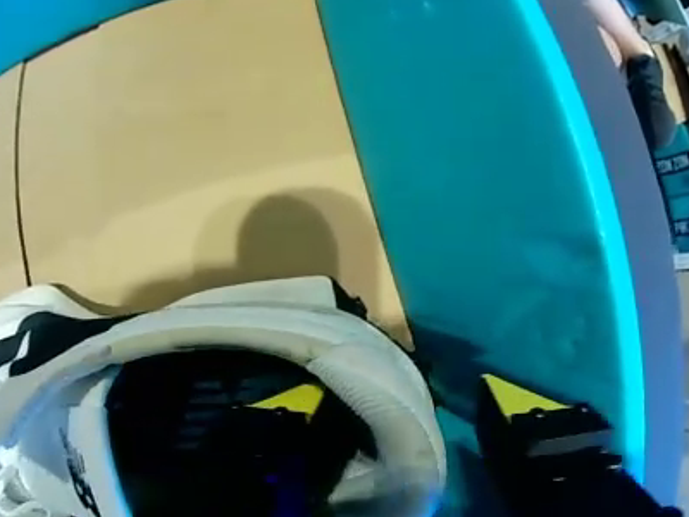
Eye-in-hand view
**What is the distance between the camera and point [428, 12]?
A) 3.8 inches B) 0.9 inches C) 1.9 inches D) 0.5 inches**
A)

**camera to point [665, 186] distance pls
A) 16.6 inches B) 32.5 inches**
B)

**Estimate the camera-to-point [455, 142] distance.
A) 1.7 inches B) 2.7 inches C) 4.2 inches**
C)

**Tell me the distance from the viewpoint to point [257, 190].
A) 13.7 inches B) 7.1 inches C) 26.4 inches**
B)

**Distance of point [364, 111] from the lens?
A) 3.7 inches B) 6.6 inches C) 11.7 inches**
B)

